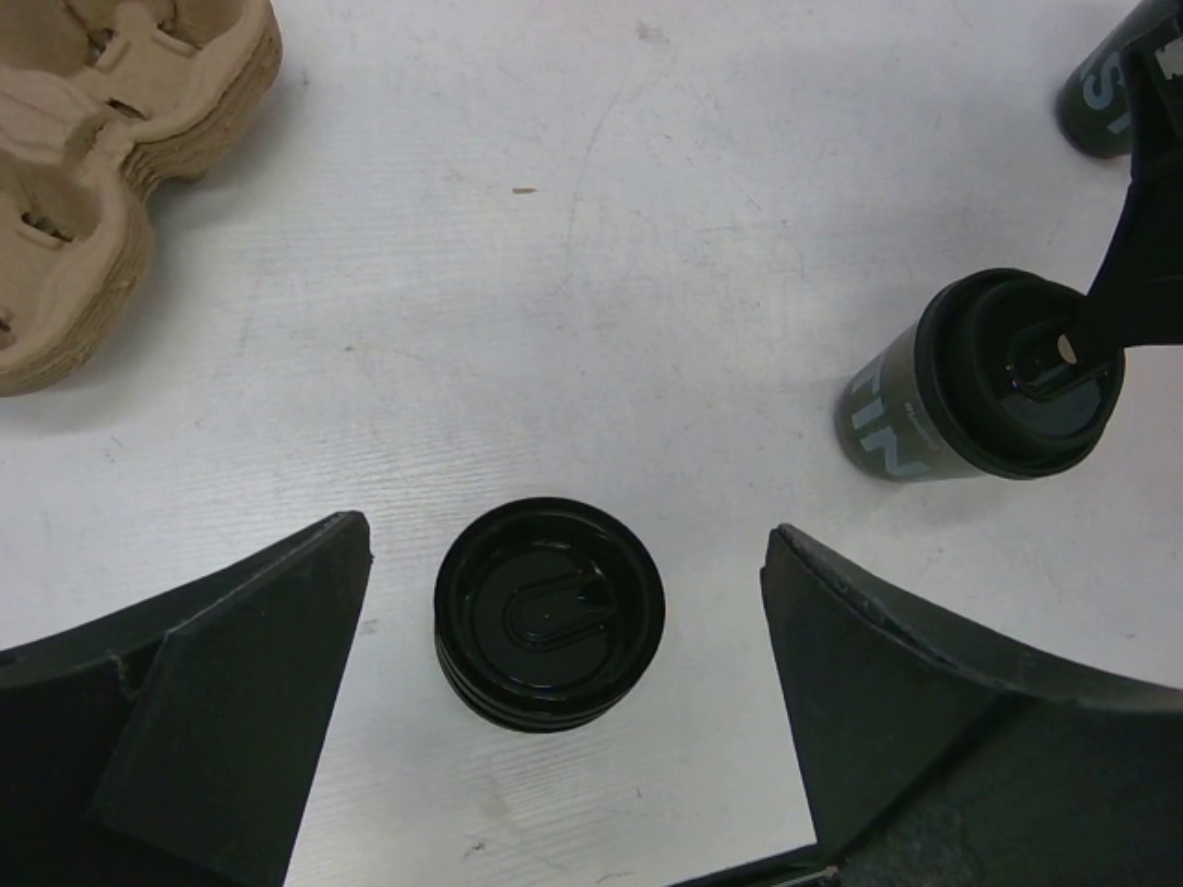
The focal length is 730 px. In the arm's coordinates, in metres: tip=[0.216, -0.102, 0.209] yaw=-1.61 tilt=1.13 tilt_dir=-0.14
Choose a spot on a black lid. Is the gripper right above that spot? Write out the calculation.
Black lid: at (548, 590)
Where the gripper would land: (503, 580)
Gap right in the image ≈ 0.018 m
Gap up in the image ≈ -0.003 m
Image right, in the arm's axes = (cos(yaw), sin(yaw)) = (cos(-1.61), sin(-1.61)) = (-0.039, -0.999)
Image up, in the arm's axes = (-sin(yaw), cos(yaw)) = (0.999, -0.039)
Move = gap right * image right + gap up * image up = 0.018 * (-0.039, -0.999) + (-0.003) * (0.999, -0.039) = (-0.004, -0.018) m
Target = tip + move = (0.216, -0.102) + (-0.004, -0.018) = (0.212, -0.120) m
Length of the move = sqrt((-0.004)^2 + (-0.018)^2) = 0.018 m
Lined up (within 0.02 m)? 0.018 < 0.02, so yes
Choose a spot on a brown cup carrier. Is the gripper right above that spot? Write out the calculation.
Brown cup carrier: at (124, 93)
Where the gripper would land: (503, 580)
Gap right in the image ≈ -0.175 m
Gap up in the image ≈ 0.210 m
Image right, in the arm's axes = (cos(yaw), sin(yaw)) = (cos(-1.61), sin(-1.61)) = (-0.039, -0.999)
Image up, in the arm's axes = (-sin(yaw), cos(yaw)) = (0.999, -0.039)
Move = gap right * image right + gap up * image up = -0.175 * (-0.039, -0.999) + 0.210 * (0.999, -0.039) = (0.217, 0.167) m
Target = tip + move = (0.216, -0.102) + (0.217, 0.167) = (0.433, 0.065) m
Length of the move = sqrt(0.217^2 + 0.167^2) = 0.274 m
Lined up (within 0.02 m)? 0.274 >= 0.02, so no
